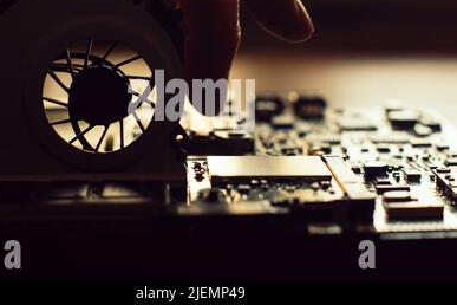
Q: Length of the electronic component at (268, 168) (longest side) (mm)?
A: Roughly 32 mm
Q: narrower than 31 mm, the fan hub? True or false?
A: True
